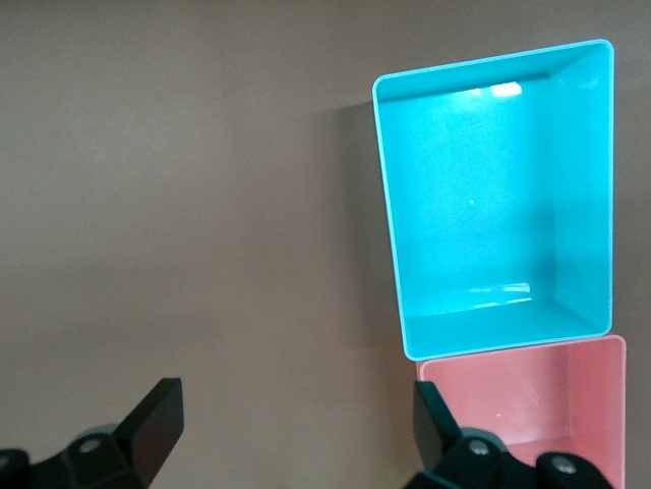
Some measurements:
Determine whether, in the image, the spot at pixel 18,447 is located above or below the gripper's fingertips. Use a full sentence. In the image, the spot at pixel 18,447 is below the gripper's fingertips.
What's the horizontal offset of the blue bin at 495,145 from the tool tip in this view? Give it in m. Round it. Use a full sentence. The horizontal offset in the image from the tool tip to the blue bin at 495,145 is 0.23 m to the right.
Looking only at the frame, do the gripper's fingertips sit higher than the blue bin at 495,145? No.
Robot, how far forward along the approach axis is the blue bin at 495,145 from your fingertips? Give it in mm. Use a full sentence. Only counting the approach direction, the blue bin at 495,145 is forward of the fingertip plane by 354 mm.
